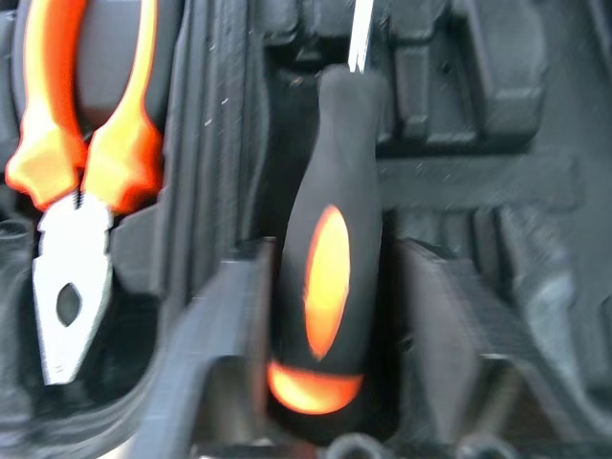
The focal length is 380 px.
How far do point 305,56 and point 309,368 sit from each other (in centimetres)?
9.2

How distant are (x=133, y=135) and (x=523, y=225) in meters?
0.116

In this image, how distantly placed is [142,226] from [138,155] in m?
0.021

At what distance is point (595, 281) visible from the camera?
10.8cm

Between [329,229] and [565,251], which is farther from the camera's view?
[565,251]

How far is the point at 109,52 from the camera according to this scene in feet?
0.406

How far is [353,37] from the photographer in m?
0.113

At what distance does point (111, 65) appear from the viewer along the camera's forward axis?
0.402ft

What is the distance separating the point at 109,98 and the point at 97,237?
0.047 meters

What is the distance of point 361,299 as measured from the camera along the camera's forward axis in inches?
3.30

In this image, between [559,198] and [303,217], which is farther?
[559,198]

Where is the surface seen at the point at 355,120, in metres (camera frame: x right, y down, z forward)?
(0.011, -0.024, 0.083)

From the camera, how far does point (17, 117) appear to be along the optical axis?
0.380 feet

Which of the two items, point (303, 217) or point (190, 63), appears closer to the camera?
point (303, 217)

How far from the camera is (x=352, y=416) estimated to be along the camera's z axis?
0.273ft

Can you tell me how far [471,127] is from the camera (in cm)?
10.9

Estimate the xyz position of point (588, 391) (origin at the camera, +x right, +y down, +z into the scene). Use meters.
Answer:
(0.077, 0.044, 0.100)

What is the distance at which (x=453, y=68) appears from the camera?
0.371ft

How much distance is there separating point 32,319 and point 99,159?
50 millimetres

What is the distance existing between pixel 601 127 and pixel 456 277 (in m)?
0.092

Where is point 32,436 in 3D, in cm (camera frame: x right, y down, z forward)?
(-6.9, 5.3, 9.5)
